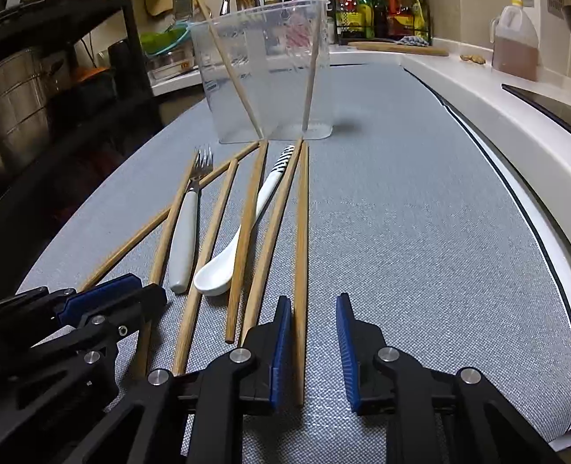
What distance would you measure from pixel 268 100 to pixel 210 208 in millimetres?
144

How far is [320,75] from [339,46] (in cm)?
83.8

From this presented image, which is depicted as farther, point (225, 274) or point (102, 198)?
point (102, 198)

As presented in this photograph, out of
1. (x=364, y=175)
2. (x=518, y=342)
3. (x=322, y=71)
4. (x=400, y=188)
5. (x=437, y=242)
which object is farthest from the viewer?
(x=322, y=71)

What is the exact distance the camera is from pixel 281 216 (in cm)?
18.8

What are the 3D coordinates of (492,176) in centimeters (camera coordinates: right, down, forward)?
(18.2, -5.1, 18.6)

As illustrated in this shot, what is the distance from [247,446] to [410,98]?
0.462 m

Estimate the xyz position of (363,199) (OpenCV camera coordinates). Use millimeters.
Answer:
(56, -23, 190)

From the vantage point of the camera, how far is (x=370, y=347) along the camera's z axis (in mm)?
83

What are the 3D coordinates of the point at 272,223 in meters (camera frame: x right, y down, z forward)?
(-0.008, -0.006, 0.179)

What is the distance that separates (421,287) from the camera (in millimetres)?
128

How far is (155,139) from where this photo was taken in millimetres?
407

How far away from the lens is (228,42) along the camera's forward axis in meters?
0.232

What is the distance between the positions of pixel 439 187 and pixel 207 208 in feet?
0.612

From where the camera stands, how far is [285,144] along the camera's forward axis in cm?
28.5

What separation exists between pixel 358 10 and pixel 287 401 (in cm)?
125.1

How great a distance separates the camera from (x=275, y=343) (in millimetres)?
88

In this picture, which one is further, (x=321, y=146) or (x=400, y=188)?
(x=321, y=146)

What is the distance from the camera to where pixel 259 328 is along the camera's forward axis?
3.81 inches

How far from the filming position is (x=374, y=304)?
12.7cm

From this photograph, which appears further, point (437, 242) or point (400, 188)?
point (400, 188)

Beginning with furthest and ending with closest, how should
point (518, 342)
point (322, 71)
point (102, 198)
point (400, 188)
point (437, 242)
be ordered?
point (102, 198), point (322, 71), point (400, 188), point (437, 242), point (518, 342)

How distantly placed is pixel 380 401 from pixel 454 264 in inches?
4.16
